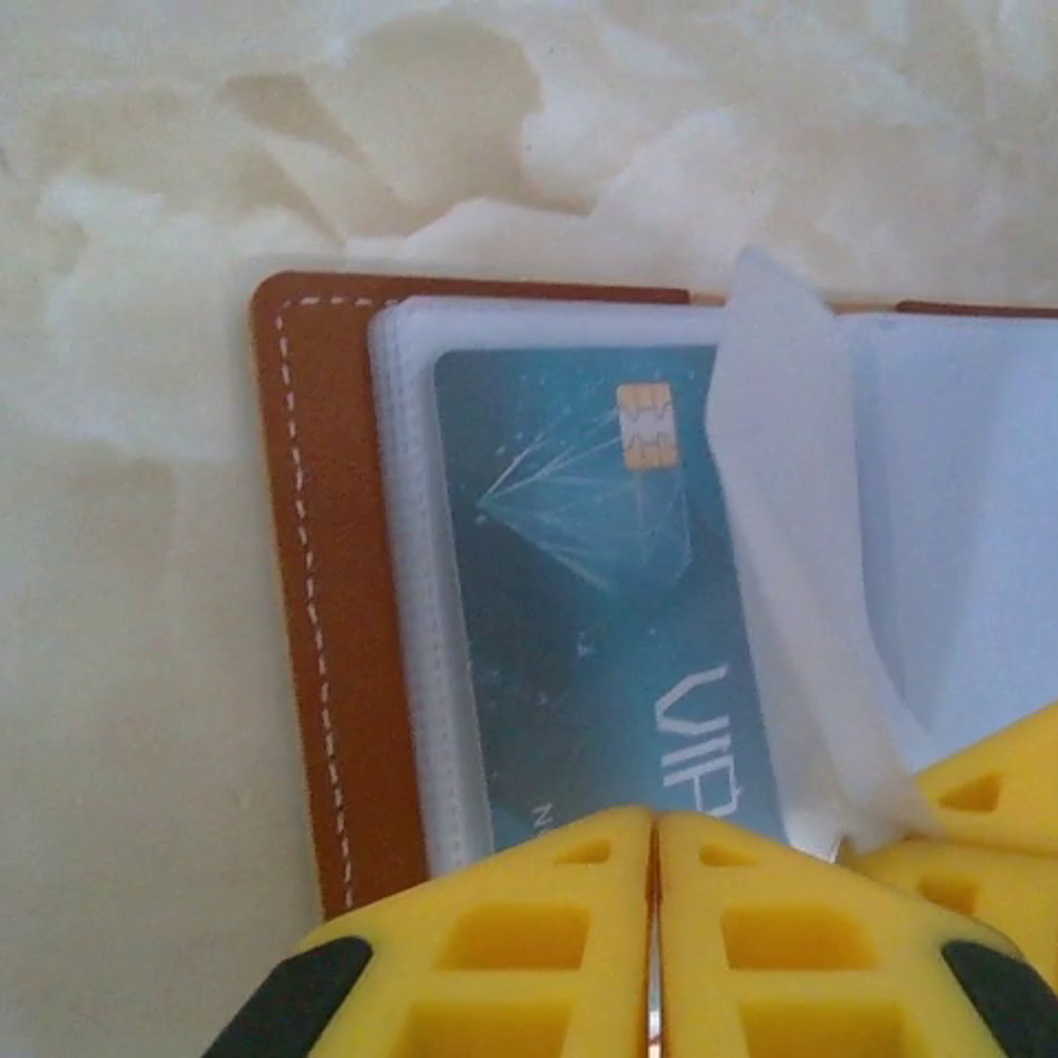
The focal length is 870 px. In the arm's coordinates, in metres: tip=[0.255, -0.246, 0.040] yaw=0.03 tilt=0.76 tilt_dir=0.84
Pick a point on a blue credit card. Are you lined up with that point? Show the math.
Blue credit card: pixel (589, 596)
Where the gripper would land if it went straight down: (581, 818)
Error right in the image: about 0.001 m
Error up in the image: about 0.027 m
Image right, in the arm's axes = (cos(yaw), sin(yaw)) = (cos(0.03), sin(0.03)) = (1.000, 0.030)
Image up, in the arm's axes = (-sin(yaw), cos(yaw)) = (-0.030, 1.000)
Move = error right * image right + error up * image up = 0.001 * (1.000, 0.030) + 0.027 * (-0.030, 1.000) = (0.000, 0.027) m
Goal = tip + move = (0.255, -0.246) + (0.000, 0.027) = (0.255, -0.219) m
Length of the move = sqrt(0.000^2 + 0.027^2) = 0.027 m
Lined up (within 0.02 m)? 0.027 >= 0.02, so no
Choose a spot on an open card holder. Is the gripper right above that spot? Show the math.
Open card holder: pixel (333, 574)
Where the gripper would land if it went straight down: (581, 818)
Error right in the image: about -0.029 m
Error up in the image: about 0.030 m
Image right, in the arm's axes = (cos(yaw), sin(yaw)) = (cos(0.03), sin(0.03)) = (1.000, 0.030)
Image up, in the arm's axes = (-sin(yaw), cos(yaw)) = (-0.030, 1.000)
Move = error right * image right + error up * image up = -0.029 * (1.000, 0.030) + 0.030 * (-0.030, 1.000) = (-0.030, 0.029) m
Goal = tip + move = (0.255, -0.246) + (-0.030, 0.029) = (0.225, -0.217) m
Length of the move = sqrt((-0.030)^2 + 0.029^2) = 0.042 m
Lined up (within 0.02 m)? 0.042 >= 0.02, so no
